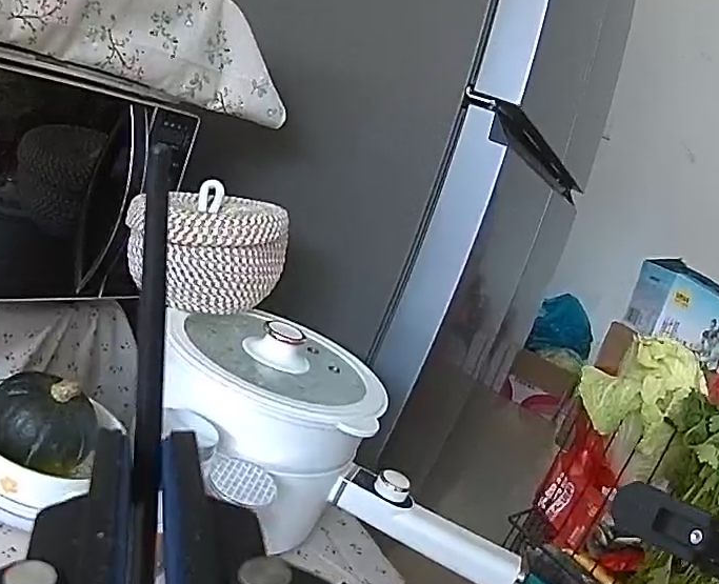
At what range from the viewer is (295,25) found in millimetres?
881

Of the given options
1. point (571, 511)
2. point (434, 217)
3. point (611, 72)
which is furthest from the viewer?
point (611, 72)

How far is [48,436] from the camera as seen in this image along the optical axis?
1.563ft

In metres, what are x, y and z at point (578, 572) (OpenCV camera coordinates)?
(0.258, 0.291, 0.630)

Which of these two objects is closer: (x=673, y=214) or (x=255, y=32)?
(x=255, y=32)

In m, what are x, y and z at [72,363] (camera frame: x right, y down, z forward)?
(-0.359, 0.092, 0.755)

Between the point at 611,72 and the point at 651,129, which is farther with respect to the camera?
the point at 651,129

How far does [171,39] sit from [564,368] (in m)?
2.444

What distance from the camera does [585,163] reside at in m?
1.352

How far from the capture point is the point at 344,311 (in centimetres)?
86.3

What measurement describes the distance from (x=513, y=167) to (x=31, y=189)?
591mm

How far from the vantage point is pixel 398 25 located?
0.818m

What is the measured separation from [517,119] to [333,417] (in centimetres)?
48.1

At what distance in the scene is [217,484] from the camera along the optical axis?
0.483m

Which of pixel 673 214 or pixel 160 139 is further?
pixel 673 214

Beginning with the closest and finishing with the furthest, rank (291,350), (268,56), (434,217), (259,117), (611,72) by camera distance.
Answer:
(291,350), (259,117), (434,217), (268,56), (611,72)

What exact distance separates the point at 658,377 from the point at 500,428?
1.843 m

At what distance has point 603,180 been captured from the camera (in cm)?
289.2

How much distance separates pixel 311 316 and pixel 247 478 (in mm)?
397

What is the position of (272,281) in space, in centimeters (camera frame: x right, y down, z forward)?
(-8.9, -1.1, 65.7)

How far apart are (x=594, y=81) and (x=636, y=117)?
1.933 m

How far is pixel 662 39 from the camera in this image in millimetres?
2740

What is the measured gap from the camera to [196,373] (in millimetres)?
524
